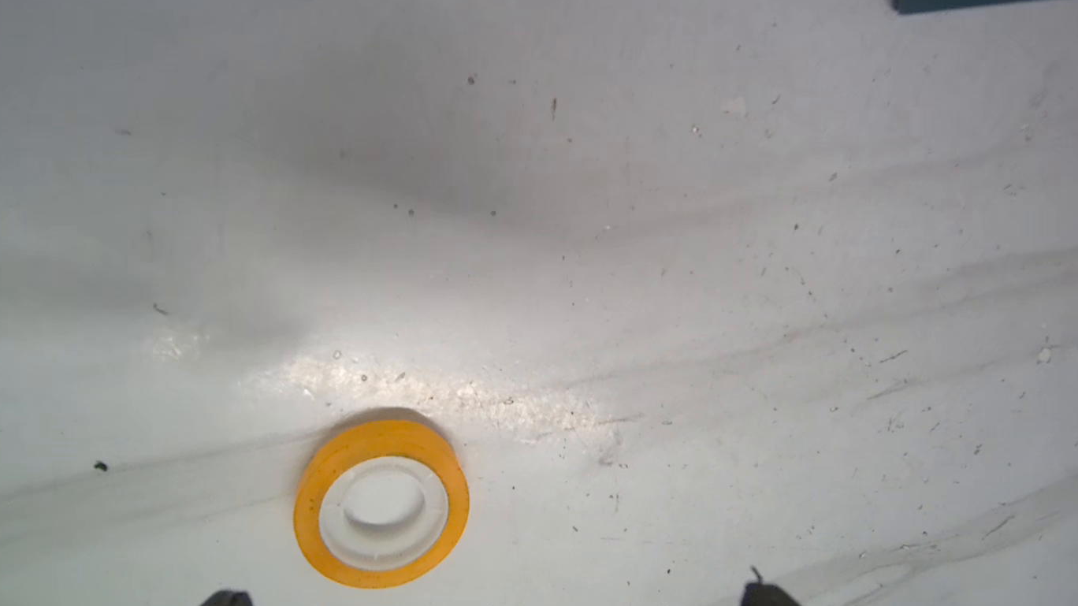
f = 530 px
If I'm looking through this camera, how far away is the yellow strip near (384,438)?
160 mm, roughly.
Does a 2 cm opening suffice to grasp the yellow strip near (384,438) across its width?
Nope
